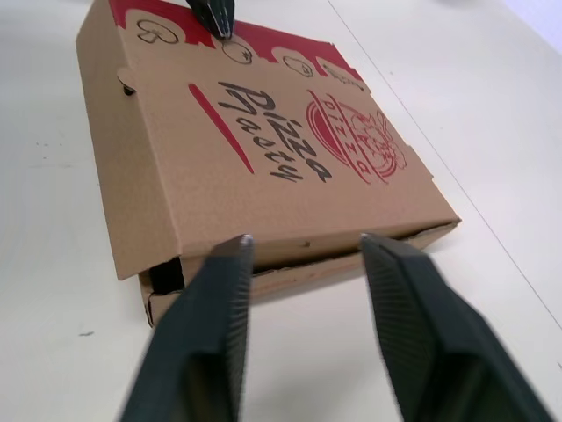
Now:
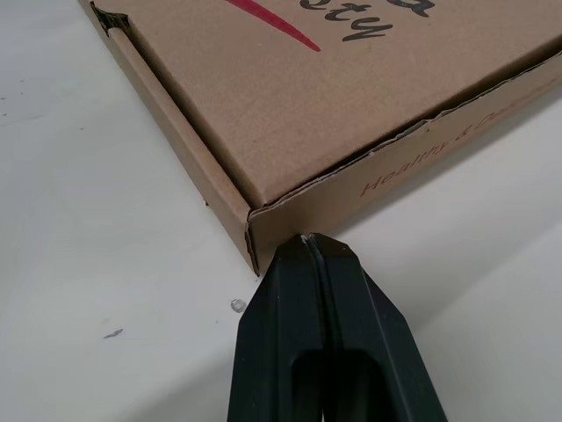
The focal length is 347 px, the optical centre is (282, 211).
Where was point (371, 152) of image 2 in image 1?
[264, 273]
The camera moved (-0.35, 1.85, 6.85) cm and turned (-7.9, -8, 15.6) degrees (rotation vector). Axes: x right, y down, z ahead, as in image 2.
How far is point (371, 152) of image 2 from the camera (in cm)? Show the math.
Match in image 1: (264, 273)
Lens distortion: small
Corrected for the turn = (264, 273) rotated by (7.9, 8, -15.6) degrees = (323, 221)
Shift in y = 221 - 152 = 69 px
Pixels from centre = 221 - 211 = 10 px
Depth = (focal length * move down - pixels from centre * move ahead) / shift = (347 * 1.85 - 10 * 6.85) / 69 = (641.95 - 68.5) / 69 = 573.45 / 69 = 8.3 cm
